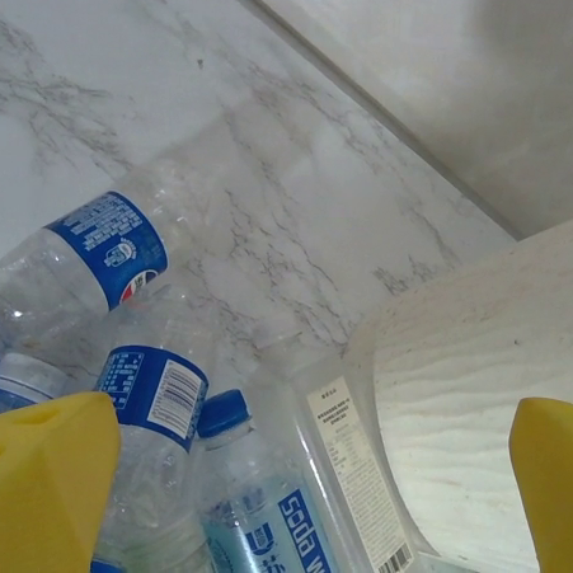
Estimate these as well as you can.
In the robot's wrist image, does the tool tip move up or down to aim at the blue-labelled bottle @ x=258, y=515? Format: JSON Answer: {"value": "down"}
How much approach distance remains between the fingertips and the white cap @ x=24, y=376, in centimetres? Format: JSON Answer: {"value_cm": 10.3}
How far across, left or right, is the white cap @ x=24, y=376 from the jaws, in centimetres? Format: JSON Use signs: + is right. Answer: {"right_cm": -13.5}
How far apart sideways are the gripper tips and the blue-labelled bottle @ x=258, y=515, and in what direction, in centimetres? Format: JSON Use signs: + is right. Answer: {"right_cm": -3.0}
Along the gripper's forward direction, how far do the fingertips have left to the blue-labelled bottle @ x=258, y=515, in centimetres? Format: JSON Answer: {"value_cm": 9.7}
